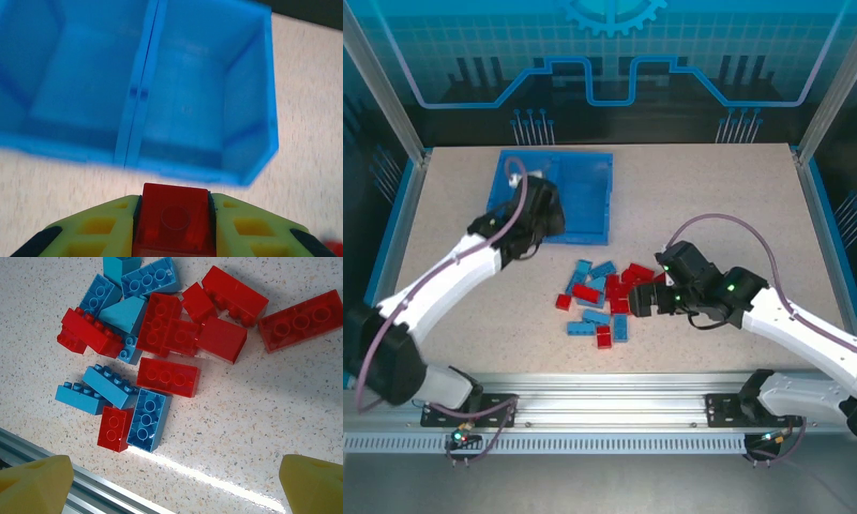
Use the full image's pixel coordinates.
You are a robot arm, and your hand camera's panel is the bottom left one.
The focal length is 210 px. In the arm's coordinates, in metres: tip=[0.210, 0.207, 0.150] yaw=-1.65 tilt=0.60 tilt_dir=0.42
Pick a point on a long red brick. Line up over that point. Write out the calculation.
Long red brick: pixel (300, 320)
Going straight down, the gripper lands at: (215, 427)
Error right in the image: about 0.080 m
Error up in the image: about 0.099 m
Image right, in the arm's axes = (cos(yaw), sin(yaw)) = (cos(-1.65), sin(-1.65)) = (-0.079, -0.997)
Image up, in the arm's axes = (-sin(yaw), cos(yaw)) = (0.997, -0.079)
Move = error right * image right + error up * image up = 0.080 * (-0.079, -0.997) + 0.099 * (0.997, -0.079) = (0.092, -0.088) m
New position = tip + move = (0.210, 0.207) + (0.092, -0.088) = (0.302, 0.119) m
Length of the move = sqrt(0.092^2 + (-0.088)^2) = 0.127 m
Lined up to begin with (within 0.02 m)? 0.127 >= 0.02, so no
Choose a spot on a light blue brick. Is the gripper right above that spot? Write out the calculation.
Light blue brick: pixel (147, 419)
Going straight down, the gripper lands at: (215, 427)
Error right in the image: about -0.073 m
Error up in the image: about 0.008 m
Image right, in the arm's axes = (cos(yaw), sin(yaw)) = (cos(-1.65), sin(-1.65)) = (-0.079, -0.997)
Image up, in the arm's axes = (-sin(yaw), cos(yaw)) = (0.997, -0.079)
Move = error right * image right + error up * image up = -0.073 * (-0.079, -0.997) + 0.008 * (0.997, -0.079) = (0.014, 0.072) m
New position = tip + move = (0.210, 0.207) + (0.014, 0.072) = (0.224, 0.279) m
Length of the move = sqrt(0.014^2 + 0.072^2) = 0.073 m
Lined up (within 0.02 m)? 0.073 >= 0.02, so no
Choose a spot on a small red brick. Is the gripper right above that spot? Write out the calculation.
Small red brick: pixel (115, 428)
Going straight down, the gripper lands at: (215, 427)
Error right in the image: about -0.110 m
Error up in the image: about -0.003 m
Image right, in the arm's axes = (cos(yaw), sin(yaw)) = (cos(-1.65), sin(-1.65)) = (-0.079, -0.997)
Image up, in the arm's axes = (-sin(yaw), cos(yaw)) = (0.997, -0.079)
Move = error right * image right + error up * image up = -0.110 * (-0.079, -0.997) + (-0.003) * (0.997, -0.079) = (0.006, 0.110) m
New position = tip + move = (0.210, 0.207) + (0.006, 0.110) = (0.216, 0.317) m
Length of the move = sqrt(0.006^2 + 0.110^2) = 0.110 m
Lined up (within 0.02 m)? 0.110 >= 0.02, so no
